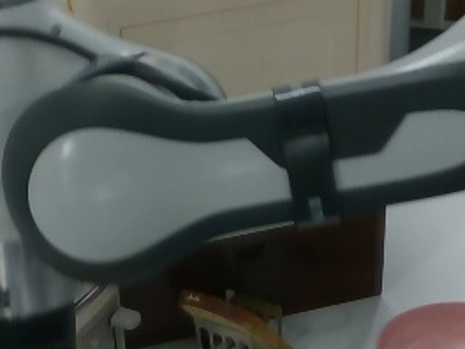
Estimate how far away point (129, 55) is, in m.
0.593
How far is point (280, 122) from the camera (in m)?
0.490
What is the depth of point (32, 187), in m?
0.508
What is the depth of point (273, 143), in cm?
49.2
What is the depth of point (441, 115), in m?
0.483
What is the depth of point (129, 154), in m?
0.495
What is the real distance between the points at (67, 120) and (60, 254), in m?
0.065
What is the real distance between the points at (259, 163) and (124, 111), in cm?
6.7
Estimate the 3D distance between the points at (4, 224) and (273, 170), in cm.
18.5
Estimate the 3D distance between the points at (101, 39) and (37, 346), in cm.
18.8
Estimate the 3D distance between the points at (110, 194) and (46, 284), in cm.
15.0
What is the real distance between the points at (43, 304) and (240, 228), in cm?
17.1
